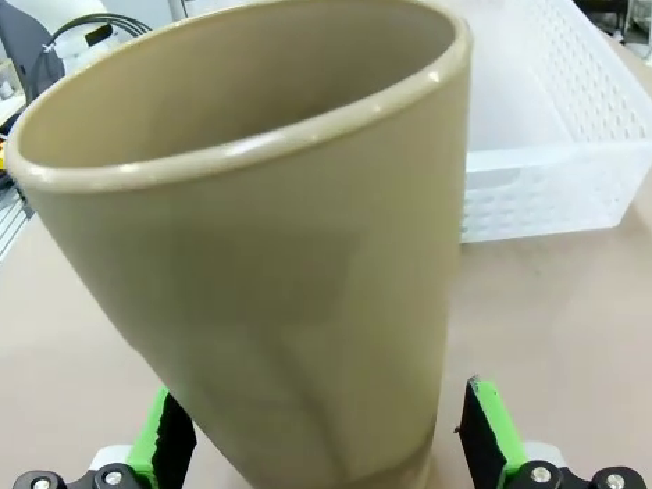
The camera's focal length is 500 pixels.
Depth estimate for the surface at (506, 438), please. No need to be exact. 104 mm, roughly.
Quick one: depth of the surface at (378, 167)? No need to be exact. Depth: 62 mm.
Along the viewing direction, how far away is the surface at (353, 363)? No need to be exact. That's 85 mm.
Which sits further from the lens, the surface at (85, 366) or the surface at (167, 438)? It would be the surface at (85, 366).
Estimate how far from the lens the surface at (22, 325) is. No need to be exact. I'd estimate 279 mm.
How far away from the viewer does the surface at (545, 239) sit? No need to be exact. Its depth is about 262 mm.
